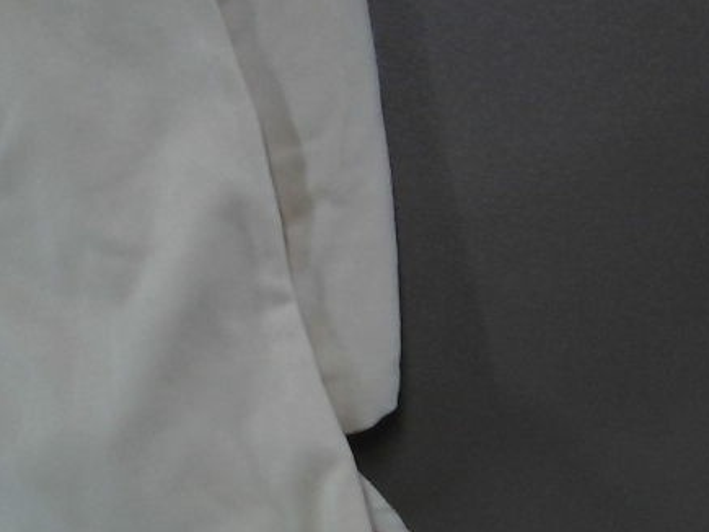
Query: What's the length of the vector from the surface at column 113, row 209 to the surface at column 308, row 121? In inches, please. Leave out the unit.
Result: 2.0
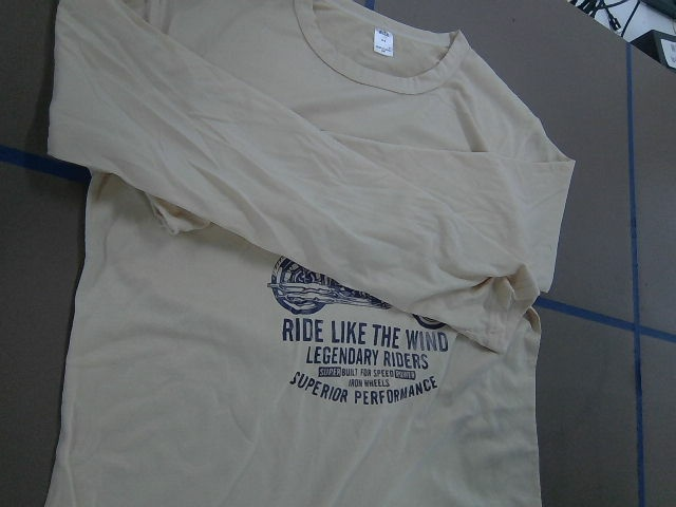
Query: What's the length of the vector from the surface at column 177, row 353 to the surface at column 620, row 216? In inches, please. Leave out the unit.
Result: 21.0
